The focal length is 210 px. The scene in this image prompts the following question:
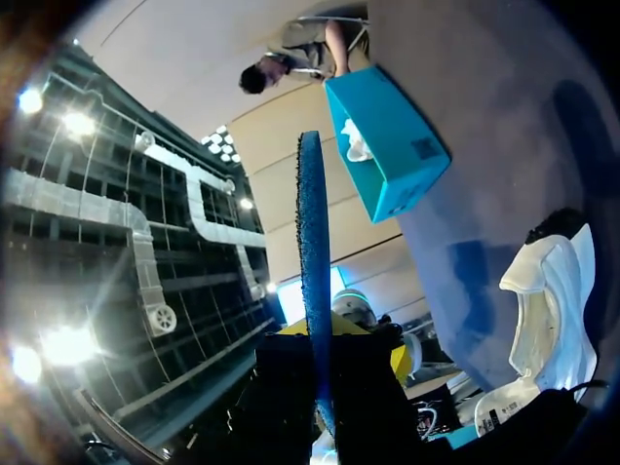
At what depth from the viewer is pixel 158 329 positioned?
9.315ft

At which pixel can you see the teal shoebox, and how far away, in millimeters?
(398, 164), 314 millimeters

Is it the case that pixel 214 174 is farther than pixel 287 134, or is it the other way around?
pixel 214 174

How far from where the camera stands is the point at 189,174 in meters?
4.986

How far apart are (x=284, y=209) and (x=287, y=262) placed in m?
0.654

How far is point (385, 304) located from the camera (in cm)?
190.5

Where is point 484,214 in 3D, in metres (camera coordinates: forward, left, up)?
(0.252, -0.293, 0.032)

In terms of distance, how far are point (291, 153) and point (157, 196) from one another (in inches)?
153.92

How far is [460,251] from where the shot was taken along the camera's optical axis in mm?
380

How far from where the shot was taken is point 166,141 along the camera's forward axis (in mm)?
4223

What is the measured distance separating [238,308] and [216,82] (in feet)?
18.514

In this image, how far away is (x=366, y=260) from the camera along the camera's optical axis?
6.121ft

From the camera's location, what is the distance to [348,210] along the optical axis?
2.153 m

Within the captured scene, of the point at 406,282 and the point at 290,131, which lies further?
the point at 290,131

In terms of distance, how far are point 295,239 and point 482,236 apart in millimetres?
2005

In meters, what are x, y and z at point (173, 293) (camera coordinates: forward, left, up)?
(3.710, 3.094, -1.335)

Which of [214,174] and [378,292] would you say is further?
[214,174]

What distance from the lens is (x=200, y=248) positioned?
4.939 meters
